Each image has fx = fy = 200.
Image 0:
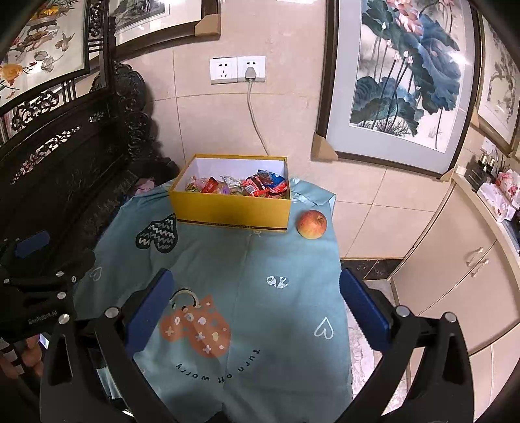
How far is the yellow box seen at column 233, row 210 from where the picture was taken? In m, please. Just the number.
0.519

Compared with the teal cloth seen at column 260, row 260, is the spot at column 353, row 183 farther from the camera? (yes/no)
yes

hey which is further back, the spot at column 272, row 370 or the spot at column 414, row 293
spot at column 414, row 293

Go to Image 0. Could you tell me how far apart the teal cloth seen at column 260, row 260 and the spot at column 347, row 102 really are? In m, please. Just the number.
0.533

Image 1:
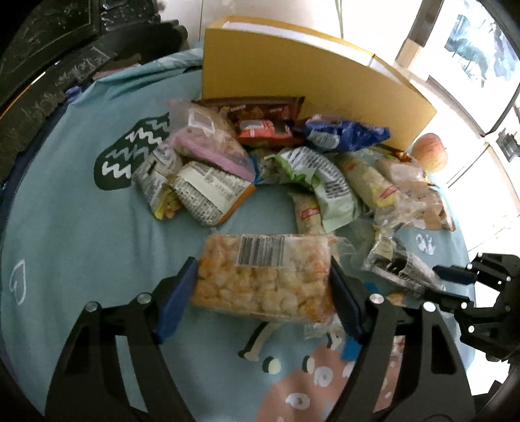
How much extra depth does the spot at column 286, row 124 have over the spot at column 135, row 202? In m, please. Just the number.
0.043

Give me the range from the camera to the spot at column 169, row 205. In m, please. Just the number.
0.145

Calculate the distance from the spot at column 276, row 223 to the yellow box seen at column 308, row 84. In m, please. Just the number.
0.154

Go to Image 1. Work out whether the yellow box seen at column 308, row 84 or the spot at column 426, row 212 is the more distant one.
yellow box seen at column 308, row 84

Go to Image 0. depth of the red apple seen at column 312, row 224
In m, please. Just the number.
0.502

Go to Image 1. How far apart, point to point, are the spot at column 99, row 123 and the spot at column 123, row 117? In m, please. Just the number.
0.040

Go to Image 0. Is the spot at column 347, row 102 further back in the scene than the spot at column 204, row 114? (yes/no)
no

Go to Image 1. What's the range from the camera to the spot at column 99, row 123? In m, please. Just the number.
0.199

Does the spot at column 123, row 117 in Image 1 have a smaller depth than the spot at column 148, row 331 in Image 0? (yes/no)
no

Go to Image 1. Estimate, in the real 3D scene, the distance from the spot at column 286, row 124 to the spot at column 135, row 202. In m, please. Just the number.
0.170

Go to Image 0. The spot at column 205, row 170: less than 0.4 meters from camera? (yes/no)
no

